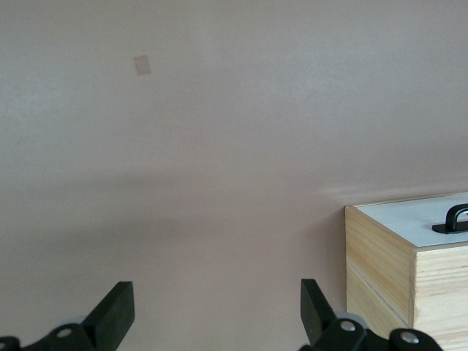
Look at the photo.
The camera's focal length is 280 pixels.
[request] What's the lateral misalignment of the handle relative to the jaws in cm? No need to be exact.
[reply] right: 32
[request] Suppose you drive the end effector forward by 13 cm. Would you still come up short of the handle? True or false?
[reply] True
